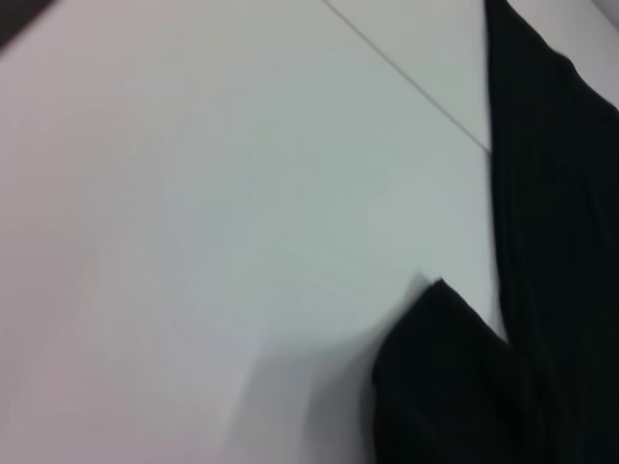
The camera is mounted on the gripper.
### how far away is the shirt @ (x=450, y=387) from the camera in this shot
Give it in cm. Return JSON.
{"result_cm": 28.5}

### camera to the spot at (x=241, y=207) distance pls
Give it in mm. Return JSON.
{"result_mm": 254}

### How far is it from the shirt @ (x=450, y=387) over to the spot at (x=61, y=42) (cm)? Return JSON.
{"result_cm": 22.9}

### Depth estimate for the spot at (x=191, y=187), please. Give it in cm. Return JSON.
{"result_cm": 24.1}

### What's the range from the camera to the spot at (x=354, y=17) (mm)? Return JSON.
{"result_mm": 398}

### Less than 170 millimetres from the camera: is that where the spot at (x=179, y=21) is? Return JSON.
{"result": false}

